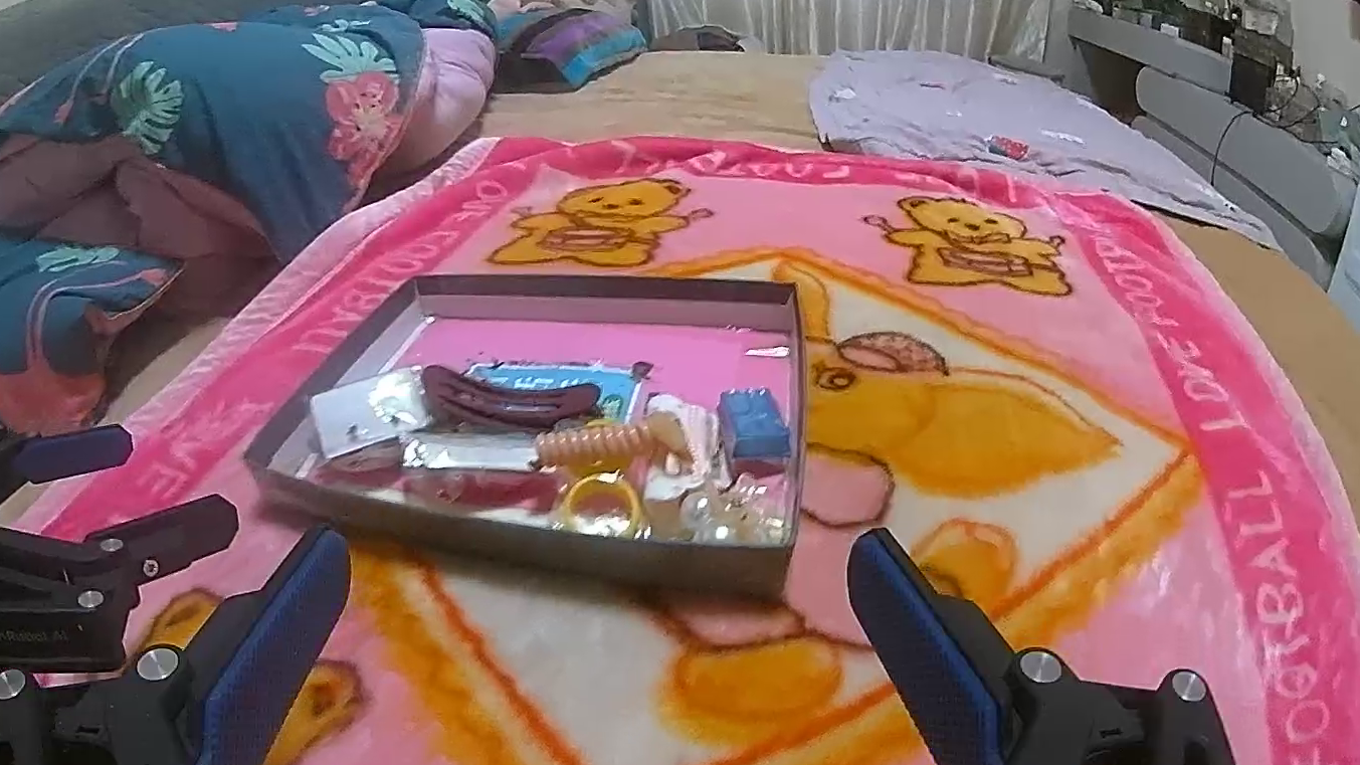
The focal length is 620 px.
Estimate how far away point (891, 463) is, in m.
0.312
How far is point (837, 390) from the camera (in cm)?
36.9
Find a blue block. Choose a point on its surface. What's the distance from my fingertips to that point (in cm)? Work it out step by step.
Where the fingertips would meet: at (602, 533), depth ≈ 12.9 cm
Blue block: at (756, 422), depth ≈ 30.9 cm
Forward = object depth - fingertip depth = 30.9 - 12.9 = 18.0 cm
Right of the fingertips ≈ 8.0 cm
Down from the fingertips ≈ -0.6 cm
Total distance = sqrt(forward^2 + right^2 + down^2) = sqrt(18.0^2 + 8.0^2 + (-0.6)^2) = 19.7 cm
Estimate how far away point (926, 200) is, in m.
0.587
